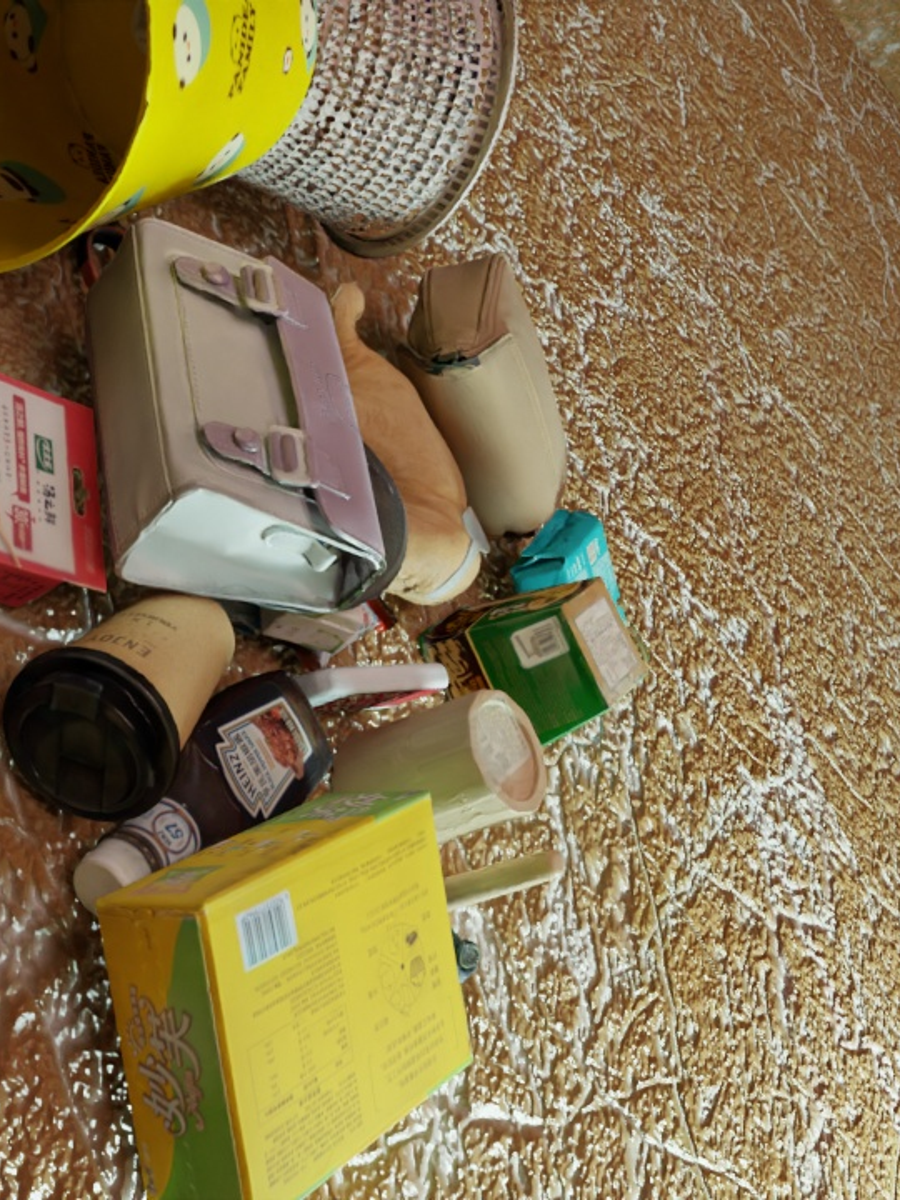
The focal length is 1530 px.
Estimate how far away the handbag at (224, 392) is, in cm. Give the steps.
Opposite edges: (217, 240), (217, 601)
Real size across the line of sight ~ 19.7 cm
Size in pixels = 601 - 240 = 361 px
Distance = focal length * real size / size in pixels = 1530 * 19.7 / 361 = 83.5 cm
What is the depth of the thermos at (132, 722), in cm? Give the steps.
Opposite edges: (7, 690), (217, 690)
Real size across the line of sight ~ 10.7 cm
Size in pixels = 217 - 7 = 210 px
Distance = focal length * real size / size in pixels = 1530 * 10.7 / 210 = 78.0 cm
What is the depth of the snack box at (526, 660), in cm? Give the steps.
Opposite edges: (453, 687), (612, 602)
Real size across the line of sight ~ 12.6 cm
Size in pixels = sqrt((612 - 453)**2 + (687 - 602)**2) = 180 px
Distance = focal length * real size / size in pixels = 1530 * 12.6 / 180 = 107.1 cm
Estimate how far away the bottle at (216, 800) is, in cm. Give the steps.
Opposite edges: (72, 882), (332, 751)
Real size across the line of sight ~ 15.6 cm
Size in pixels = sqrt((332 - 72)**2 + (882 - 751)**2) = 291 px
Distance = focal length * real size / size in pixels = 1530 * 15.6 / 291 = 82.0 cm
